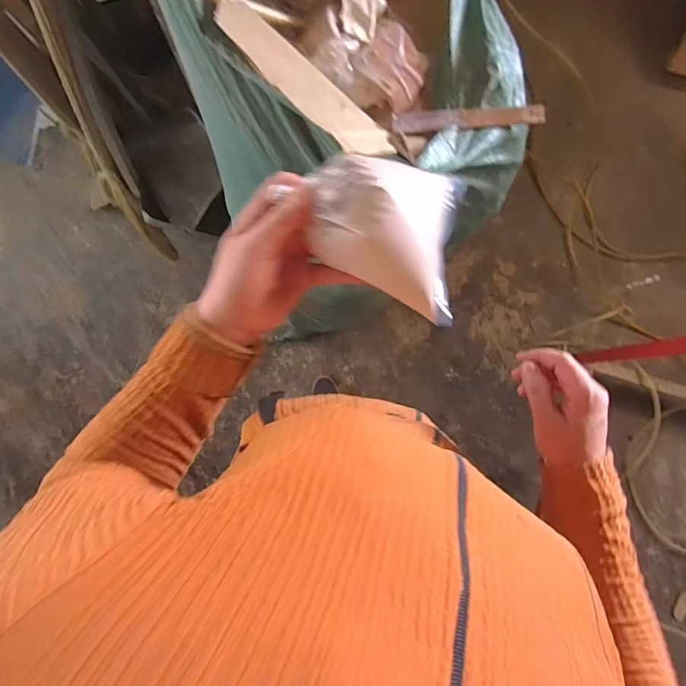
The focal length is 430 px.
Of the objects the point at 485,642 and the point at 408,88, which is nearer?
the point at 485,642

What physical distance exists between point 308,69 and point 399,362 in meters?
1.03

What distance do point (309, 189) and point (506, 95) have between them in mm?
575

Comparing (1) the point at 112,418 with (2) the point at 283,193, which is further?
(1) the point at 112,418

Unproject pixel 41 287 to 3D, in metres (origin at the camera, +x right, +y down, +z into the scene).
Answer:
(-1.058, -0.193, 1.500)

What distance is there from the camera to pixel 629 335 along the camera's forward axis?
4.508ft

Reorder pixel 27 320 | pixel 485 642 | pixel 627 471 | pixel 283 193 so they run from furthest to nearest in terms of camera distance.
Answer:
pixel 27 320, pixel 627 471, pixel 283 193, pixel 485 642

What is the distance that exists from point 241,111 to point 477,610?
0.74 meters

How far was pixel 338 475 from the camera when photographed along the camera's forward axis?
0.24 m

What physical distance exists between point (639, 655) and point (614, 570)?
0.06m

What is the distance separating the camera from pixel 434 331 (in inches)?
55.71

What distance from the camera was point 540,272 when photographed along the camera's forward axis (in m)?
1.45

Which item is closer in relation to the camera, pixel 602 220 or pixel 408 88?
pixel 408 88

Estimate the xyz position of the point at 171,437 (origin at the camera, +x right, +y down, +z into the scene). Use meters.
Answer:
(-0.139, 0.077, 0.348)

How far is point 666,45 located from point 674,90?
0.15m

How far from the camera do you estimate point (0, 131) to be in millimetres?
1117

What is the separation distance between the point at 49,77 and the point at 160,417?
3.416ft

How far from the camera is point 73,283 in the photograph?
1.49 metres

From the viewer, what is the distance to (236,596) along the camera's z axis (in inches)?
7.14

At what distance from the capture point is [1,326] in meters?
1.48

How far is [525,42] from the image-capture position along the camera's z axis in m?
1.36

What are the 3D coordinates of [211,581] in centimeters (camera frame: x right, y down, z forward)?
(-5.7, 10.3, 18.5)

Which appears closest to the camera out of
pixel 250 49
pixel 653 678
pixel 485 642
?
pixel 485 642
